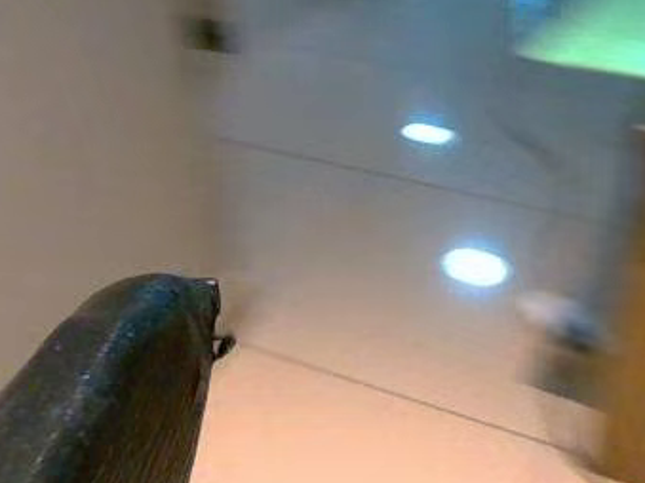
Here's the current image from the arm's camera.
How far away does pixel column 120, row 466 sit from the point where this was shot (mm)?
about 74 mm
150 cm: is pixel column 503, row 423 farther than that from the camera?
nope
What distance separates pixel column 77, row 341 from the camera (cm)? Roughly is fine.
about 8 cm
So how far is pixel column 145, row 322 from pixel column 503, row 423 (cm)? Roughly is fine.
about 101 cm
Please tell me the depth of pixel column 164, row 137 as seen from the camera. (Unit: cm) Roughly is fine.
about 101 cm
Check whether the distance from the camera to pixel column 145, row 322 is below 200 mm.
yep
